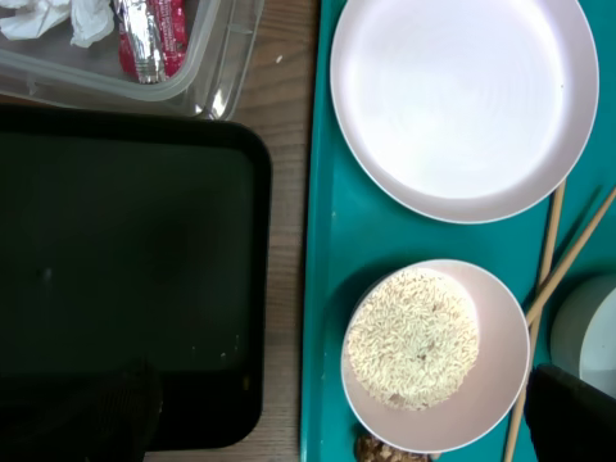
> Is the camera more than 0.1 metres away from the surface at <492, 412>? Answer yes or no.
Yes
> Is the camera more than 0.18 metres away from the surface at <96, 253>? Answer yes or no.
Yes
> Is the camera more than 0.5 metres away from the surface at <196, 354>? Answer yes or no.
No
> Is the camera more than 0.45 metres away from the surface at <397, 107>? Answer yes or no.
No
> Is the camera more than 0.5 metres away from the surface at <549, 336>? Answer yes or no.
No
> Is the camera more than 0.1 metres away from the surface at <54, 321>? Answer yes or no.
Yes
